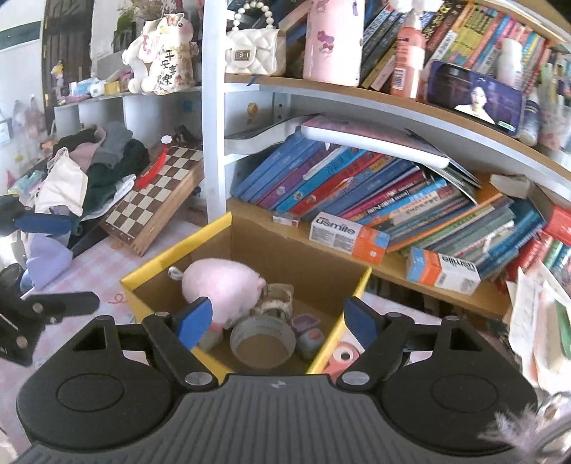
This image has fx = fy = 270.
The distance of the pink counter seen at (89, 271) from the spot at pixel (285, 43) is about 573 millimeters.
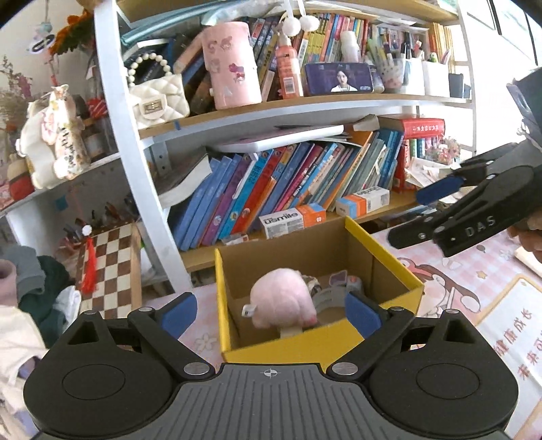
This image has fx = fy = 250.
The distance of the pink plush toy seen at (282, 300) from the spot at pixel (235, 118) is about 410 millimeters.
